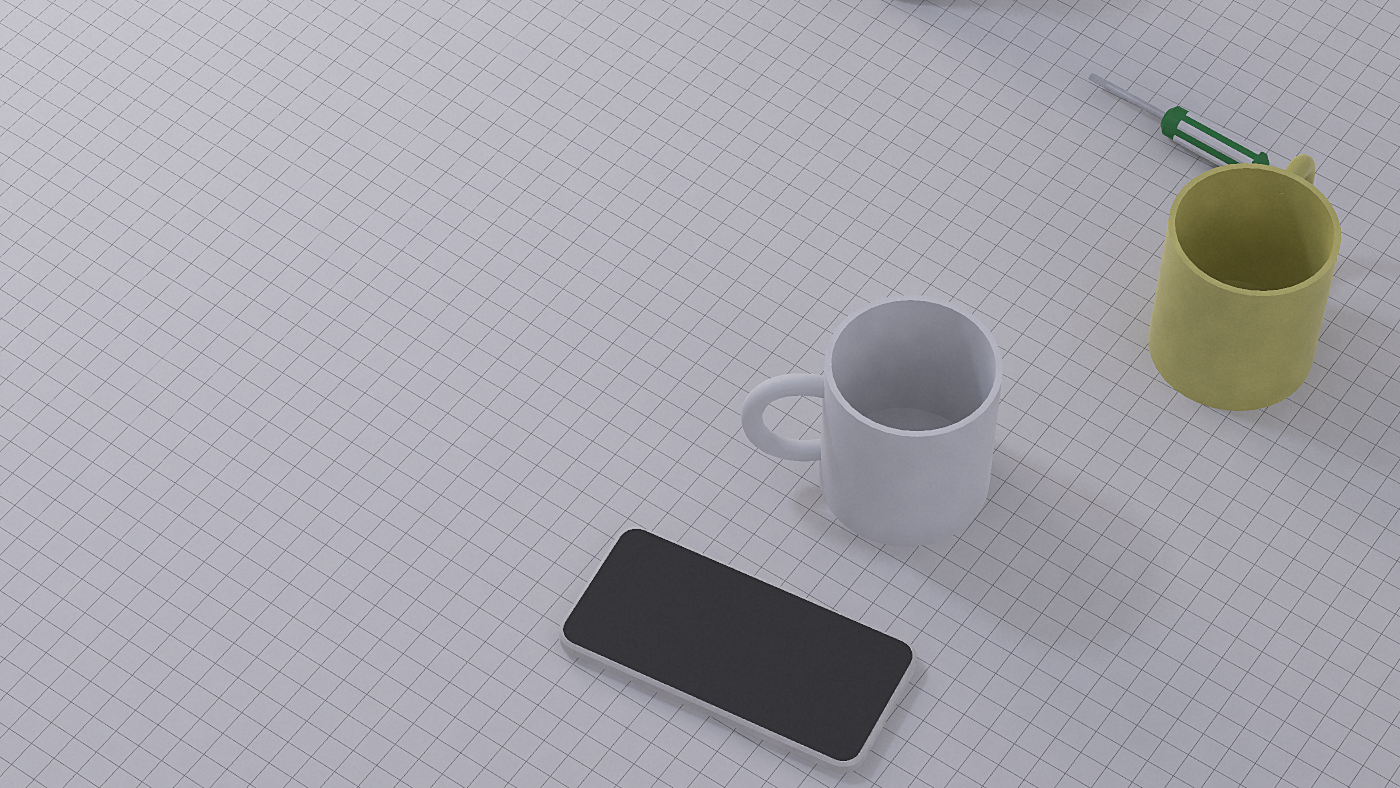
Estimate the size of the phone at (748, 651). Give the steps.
Real size ≈ 15.0 cm
Opposite edges: (588, 581), (889, 714)
Size in pixels = √((889 - 588)² + (714 - 581)²) = 329 px
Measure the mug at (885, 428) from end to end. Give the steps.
Real size ≈ 11.0 cm
Opposite edges: (824, 498), (980, 321)
Size in pixels = √((980 - 824)² + (498 - 321)²) = 236 px
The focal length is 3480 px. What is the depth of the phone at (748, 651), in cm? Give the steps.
Depth = focal length · real size / size in pixels = 3480 · 15.0 / 329 = 158.7 cm
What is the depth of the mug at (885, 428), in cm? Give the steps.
Depth = focal length · real size / size in pixels = 3480 · 11.0 / 236 = 162.2 cm
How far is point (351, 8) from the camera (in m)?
1.784
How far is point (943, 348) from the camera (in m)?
1.585
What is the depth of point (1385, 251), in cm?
169.0
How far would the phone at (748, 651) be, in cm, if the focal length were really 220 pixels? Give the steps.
Depth = focal length · real size / size in pixels = 220 · 15.0 / 329 = 10.0 cm
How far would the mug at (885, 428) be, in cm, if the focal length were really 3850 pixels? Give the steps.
Depth = focal length · real size / size in pixels = 3850 · 11.0 / 236 = 179.4 cm
